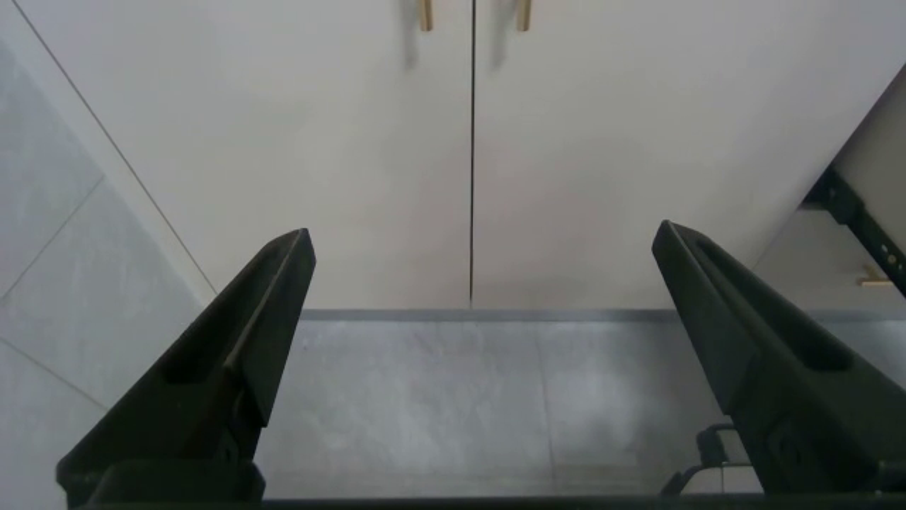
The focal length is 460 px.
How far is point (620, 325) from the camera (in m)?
0.918
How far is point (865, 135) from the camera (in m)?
0.524
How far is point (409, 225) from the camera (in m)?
0.626
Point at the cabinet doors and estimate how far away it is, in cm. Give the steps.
Position in the image: (566, 128)
Edges: (476, 154), (835, 154)
Apparent size = 835 - 476 = 359 px
Actual size ≈ 41.8 cm
Distance = focal length * actual size / apparent size = 460 * 41.8 / 359 = 53.6 cm
